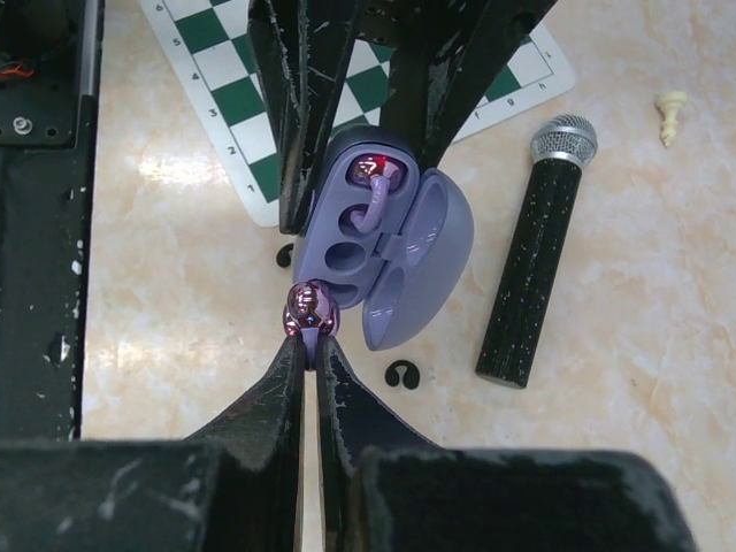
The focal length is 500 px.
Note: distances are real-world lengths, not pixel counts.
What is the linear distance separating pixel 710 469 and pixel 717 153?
0.29 m

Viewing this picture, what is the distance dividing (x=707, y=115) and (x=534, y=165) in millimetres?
213

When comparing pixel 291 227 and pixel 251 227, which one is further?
pixel 251 227

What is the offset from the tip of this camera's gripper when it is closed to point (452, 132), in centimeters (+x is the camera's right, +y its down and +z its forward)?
(4.2, -6.5, 0.7)

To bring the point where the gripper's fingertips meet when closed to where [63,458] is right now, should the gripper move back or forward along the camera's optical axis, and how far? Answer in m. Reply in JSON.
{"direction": "back", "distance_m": 0.117}

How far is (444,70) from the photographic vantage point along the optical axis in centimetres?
15.1

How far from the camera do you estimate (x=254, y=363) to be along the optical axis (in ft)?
1.22

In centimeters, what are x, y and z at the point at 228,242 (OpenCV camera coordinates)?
(-11.2, -2.7, 38.8)

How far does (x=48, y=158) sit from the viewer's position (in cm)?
37.1

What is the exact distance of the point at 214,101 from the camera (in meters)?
0.41

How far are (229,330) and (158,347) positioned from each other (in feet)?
0.18

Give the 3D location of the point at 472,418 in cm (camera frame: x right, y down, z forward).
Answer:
(8.1, 11.2, 39.7)

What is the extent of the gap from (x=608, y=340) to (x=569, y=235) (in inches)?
3.75

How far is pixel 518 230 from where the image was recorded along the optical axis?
1.357ft

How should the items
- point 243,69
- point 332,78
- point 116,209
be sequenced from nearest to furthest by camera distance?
1. point 332,78
2. point 116,209
3. point 243,69

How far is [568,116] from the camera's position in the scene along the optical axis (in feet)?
1.38

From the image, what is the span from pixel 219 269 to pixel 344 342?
113 mm

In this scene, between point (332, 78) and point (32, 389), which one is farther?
point (32, 389)

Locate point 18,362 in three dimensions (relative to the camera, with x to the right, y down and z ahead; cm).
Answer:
(-25.3, 6.3, 33.8)

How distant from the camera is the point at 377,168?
13.9cm

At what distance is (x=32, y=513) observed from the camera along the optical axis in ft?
0.10

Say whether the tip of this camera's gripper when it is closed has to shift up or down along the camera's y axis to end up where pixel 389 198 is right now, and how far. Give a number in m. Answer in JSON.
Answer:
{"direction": "up", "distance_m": 0.044}

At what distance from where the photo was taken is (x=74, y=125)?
0.38 m

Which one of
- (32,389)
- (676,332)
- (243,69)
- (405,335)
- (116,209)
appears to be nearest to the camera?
(405,335)

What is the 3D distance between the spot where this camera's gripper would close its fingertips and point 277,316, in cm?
24.2

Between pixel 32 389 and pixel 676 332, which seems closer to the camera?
pixel 32 389

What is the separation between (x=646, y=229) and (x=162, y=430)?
44.2 cm
